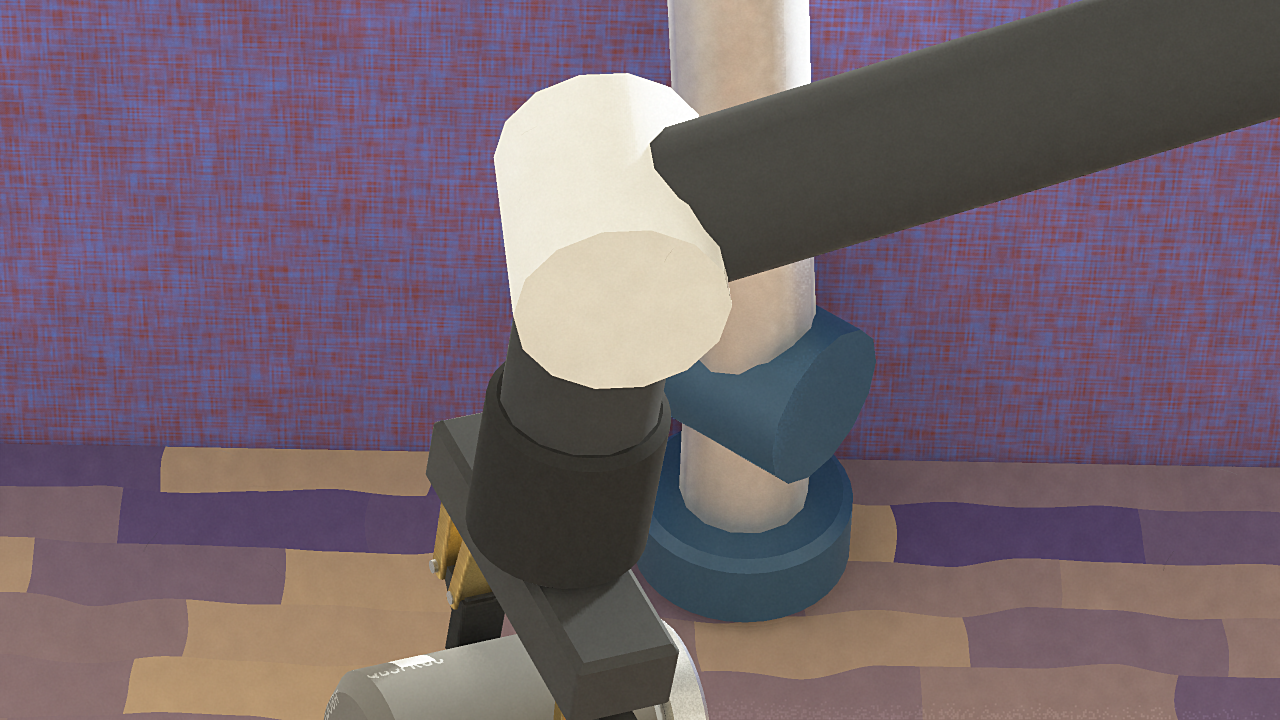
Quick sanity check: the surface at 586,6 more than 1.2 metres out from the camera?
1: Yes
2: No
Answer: 1
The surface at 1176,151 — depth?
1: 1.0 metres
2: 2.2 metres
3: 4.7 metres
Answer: 2
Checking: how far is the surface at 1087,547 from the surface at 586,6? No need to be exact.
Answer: 0.3 metres
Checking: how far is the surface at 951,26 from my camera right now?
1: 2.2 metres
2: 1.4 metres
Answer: 1
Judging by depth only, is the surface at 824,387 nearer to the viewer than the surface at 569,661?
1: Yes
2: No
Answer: 2
